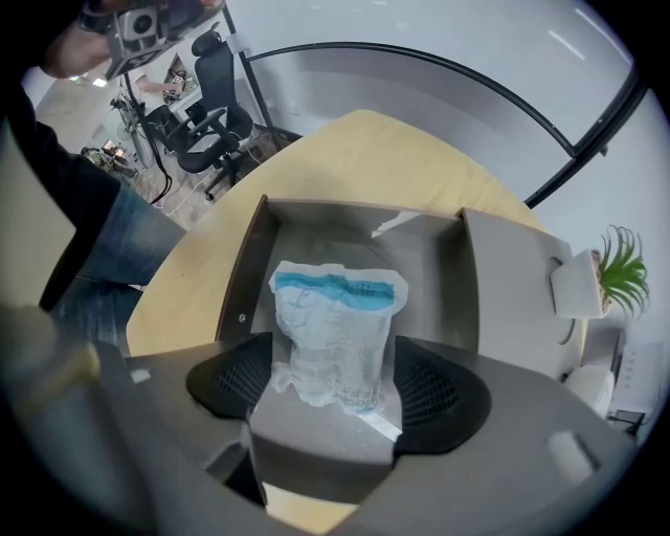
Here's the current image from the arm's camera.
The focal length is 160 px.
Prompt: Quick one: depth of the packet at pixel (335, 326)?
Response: 9.4 cm

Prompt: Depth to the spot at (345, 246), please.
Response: 14.6 cm

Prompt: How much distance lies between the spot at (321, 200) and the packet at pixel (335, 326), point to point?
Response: 9.9 cm

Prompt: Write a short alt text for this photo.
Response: Gripper over an open box on a wooden table

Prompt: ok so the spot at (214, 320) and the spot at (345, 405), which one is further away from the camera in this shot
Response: the spot at (214, 320)

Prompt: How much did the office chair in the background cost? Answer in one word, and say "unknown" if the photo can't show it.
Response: Unknown

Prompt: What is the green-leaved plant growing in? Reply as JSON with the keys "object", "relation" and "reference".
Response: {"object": "plant", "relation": "in", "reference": "white pot"}

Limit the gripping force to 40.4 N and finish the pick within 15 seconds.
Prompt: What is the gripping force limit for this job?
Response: 40.4 N

